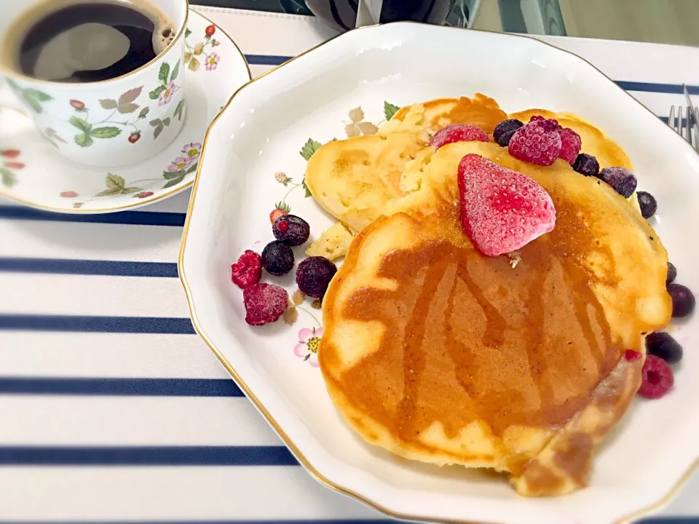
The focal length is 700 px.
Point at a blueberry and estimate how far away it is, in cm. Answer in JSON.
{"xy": [314, 276], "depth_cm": 25.0}
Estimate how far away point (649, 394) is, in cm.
23.8
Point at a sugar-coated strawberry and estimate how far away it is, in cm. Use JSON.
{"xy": [501, 207], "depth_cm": 23.7}
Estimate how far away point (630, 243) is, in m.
0.247
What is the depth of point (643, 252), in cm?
24.7
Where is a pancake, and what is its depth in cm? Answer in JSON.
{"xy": [494, 328], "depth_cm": 23.6}
